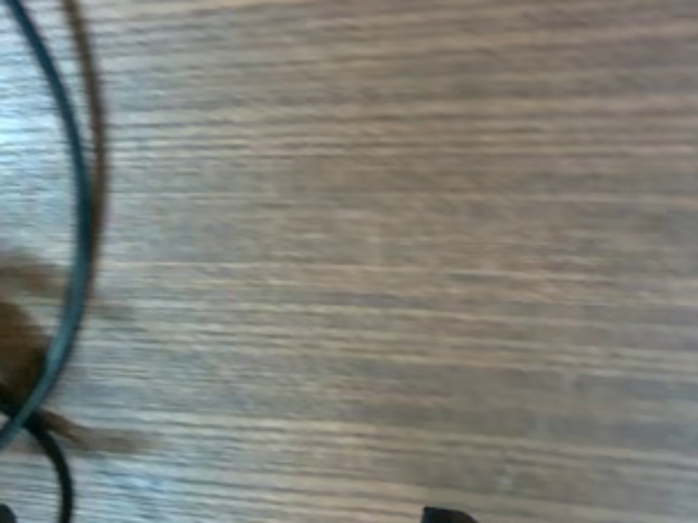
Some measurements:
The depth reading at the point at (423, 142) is 14 cm.
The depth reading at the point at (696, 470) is 14 cm.
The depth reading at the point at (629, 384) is 14 cm.
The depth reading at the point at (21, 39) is 14 cm.
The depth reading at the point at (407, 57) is 14 cm.
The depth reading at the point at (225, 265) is 15 cm.
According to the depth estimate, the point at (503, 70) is 14 cm from the camera.
